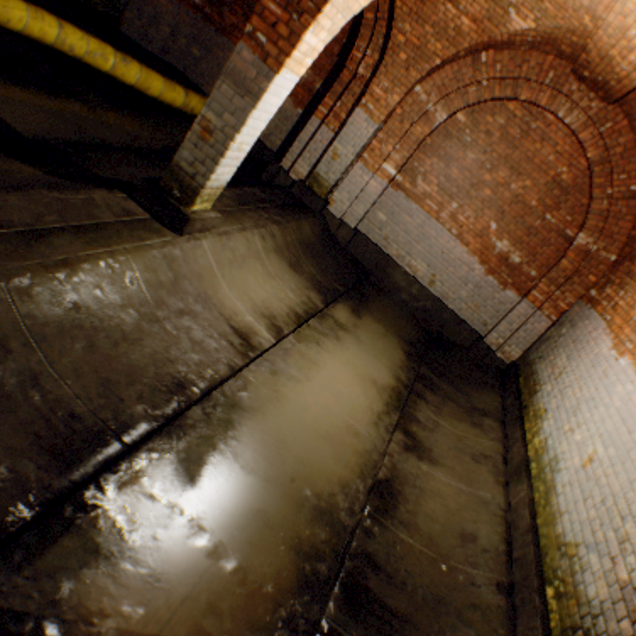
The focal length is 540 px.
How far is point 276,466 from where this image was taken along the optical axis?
14.9ft

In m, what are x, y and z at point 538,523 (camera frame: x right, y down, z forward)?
(2.13, 1.98, 4.96)

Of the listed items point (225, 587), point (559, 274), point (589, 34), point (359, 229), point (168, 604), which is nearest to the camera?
point (168, 604)

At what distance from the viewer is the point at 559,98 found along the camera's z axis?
8515 mm

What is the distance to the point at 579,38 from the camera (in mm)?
6869

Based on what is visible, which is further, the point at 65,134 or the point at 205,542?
the point at 65,134

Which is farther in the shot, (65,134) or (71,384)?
(65,134)

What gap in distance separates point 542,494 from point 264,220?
4929mm

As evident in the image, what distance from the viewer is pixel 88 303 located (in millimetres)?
4162

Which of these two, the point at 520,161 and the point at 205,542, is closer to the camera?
the point at 205,542

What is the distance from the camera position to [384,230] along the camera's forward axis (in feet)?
33.5

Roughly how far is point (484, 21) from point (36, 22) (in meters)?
6.05

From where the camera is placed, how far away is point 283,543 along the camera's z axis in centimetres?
391

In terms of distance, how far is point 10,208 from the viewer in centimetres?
423

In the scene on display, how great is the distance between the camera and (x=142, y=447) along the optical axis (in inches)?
152

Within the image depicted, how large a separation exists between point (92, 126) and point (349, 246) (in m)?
4.68

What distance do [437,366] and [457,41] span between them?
4.94m

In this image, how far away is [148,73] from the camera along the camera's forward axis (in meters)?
9.32

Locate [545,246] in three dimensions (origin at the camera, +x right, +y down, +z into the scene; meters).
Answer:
(4.09, -1.27, 9.37)

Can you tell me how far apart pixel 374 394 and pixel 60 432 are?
158 inches

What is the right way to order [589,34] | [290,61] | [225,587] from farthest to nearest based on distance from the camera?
[589,34], [290,61], [225,587]

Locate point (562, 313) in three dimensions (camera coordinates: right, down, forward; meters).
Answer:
(4.35, -0.06, 9.22)

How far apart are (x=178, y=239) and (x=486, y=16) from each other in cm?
547
